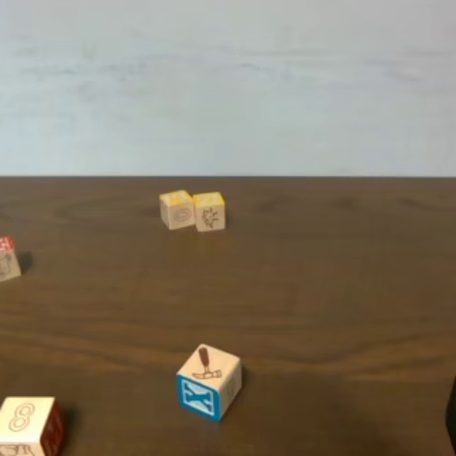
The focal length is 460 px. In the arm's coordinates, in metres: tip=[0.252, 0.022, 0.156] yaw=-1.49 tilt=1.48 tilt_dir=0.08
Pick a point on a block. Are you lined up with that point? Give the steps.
Block: pixel (209, 375)
Going straight down, the gripper lands: below the image
Error right in the image ~ -0.009 m
Error up in the image ~ 0.140 m
Image right, in the arm's axes = (cos(yaw), sin(yaw)) = (cos(-1.49), sin(-1.49)) = (0.081, -0.997)
Image up, in the arm's axes = (-sin(yaw), cos(yaw)) = (0.997, 0.081)
Move = error right * image right + error up * image up = -0.009 * (0.081, -0.997) + 0.140 * (0.997, 0.081) = (0.139, 0.020) m
New position = tip + move = (0.252, 0.022) + (0.139, 0.020) = (0.391, 0.042) m
Length of the move = sqrt(0.139**2 + 0.020**2) = 0.140 m
Lined up (within 0.02 m)? 0.140 >= 0.02, so no
